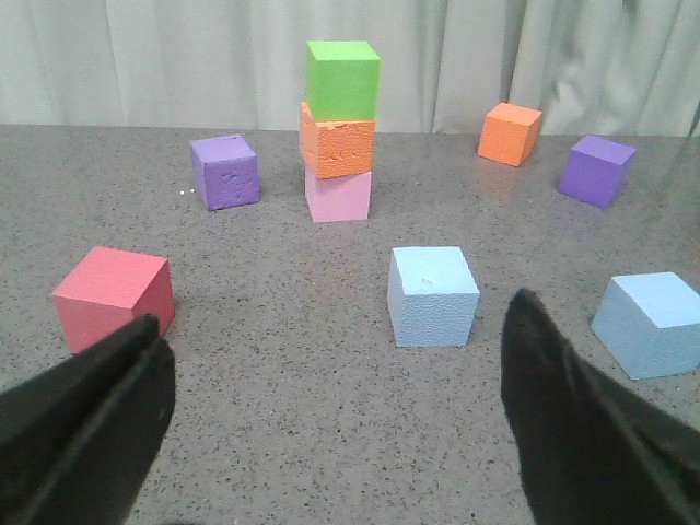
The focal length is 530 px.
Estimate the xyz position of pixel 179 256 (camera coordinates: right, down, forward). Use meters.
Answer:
(-0.167, 0.018, 0.526)

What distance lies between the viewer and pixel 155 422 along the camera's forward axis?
97mm

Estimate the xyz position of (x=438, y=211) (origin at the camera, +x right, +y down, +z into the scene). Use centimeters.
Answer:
(10.2, -3.1, 62.5)

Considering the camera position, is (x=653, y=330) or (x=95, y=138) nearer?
(x=653, y=330)

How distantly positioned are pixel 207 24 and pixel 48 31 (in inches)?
7.78

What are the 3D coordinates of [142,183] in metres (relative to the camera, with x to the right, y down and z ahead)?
(-0.246, -0.065, 0.637)

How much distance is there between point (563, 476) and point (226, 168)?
52.7 cm

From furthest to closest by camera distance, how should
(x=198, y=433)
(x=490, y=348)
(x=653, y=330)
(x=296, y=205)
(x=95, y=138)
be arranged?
(x=95, y=138)
(x=296, y=205)
(x=490, y=348)
(x=653, y=330)
(x=198, y=433)

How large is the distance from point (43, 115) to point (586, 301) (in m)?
0.724

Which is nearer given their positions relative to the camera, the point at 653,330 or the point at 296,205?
the point at 653,330

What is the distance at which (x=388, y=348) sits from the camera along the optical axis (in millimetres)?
444

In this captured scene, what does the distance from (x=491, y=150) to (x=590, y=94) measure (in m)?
0.193

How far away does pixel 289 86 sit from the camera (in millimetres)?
753

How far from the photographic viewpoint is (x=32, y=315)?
45.0cm

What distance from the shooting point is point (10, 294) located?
46.8cm

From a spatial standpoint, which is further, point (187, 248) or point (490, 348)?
point (187, 248)

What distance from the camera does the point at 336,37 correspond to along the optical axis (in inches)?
28.33

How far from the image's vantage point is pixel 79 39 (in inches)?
27.22

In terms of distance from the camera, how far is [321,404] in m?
0.394

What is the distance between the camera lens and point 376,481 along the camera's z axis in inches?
13.71

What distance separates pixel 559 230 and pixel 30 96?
70.2cm

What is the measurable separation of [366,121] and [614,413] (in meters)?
0.475

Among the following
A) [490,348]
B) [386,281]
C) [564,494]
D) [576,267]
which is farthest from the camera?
[576,267]
